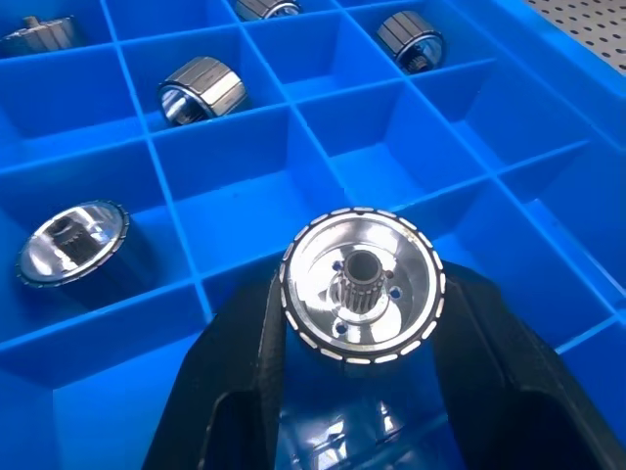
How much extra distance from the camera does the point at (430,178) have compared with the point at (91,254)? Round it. Estimated 0.05 m.
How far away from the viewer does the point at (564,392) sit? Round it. Roughly 0.06 m.
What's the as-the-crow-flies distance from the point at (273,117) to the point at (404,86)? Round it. roughly 0.06 m
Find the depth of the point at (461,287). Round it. Looks like 0.08 m.
